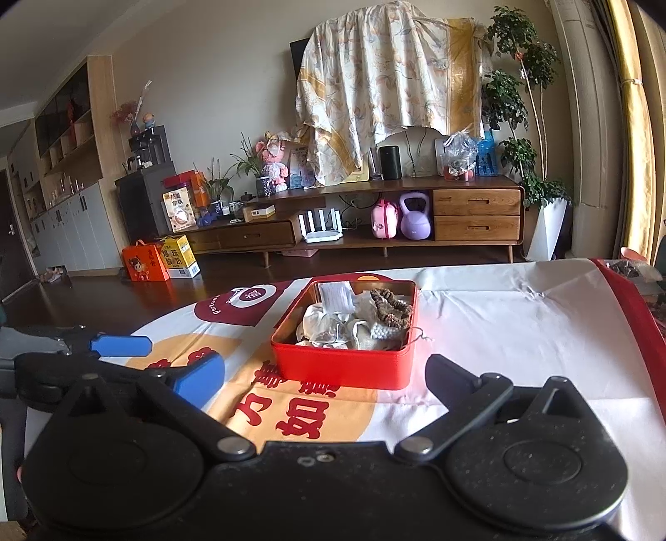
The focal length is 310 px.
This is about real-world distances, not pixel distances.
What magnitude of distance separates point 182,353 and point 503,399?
1.737 ft

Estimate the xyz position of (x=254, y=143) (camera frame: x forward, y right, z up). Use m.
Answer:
(1.974, -0.507, 0.980)

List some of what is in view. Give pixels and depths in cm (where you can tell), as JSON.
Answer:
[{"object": "glossy printed cloth", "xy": [500, 333], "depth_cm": 41.0}, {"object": "brown knobbly beaded strand", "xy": [389, 308]}]

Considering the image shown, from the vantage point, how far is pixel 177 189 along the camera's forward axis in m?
2.049

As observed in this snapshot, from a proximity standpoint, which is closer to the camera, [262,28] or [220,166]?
[262,28]

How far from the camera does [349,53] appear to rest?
1.452m

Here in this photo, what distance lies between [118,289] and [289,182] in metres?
1.744

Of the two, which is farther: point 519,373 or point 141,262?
point 141,262

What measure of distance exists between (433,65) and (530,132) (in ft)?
2.152

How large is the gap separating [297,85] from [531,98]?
55.59 inches

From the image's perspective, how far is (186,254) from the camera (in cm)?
207.1

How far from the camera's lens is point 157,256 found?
2109 millimetres

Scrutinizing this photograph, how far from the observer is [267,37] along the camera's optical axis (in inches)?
61.58

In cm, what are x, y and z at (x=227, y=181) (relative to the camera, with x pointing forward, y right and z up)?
(216.4, -74.9, 76.9)

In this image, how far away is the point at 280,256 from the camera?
7.159ft

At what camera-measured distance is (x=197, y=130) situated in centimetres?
203.9

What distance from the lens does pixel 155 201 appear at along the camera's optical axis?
6.884ft

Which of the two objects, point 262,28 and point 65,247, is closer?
point 262,28
